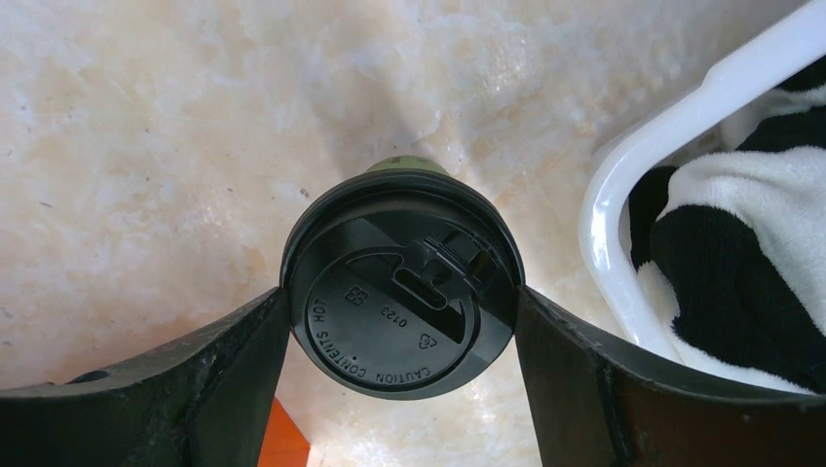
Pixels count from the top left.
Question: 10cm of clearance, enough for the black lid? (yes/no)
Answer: Yes

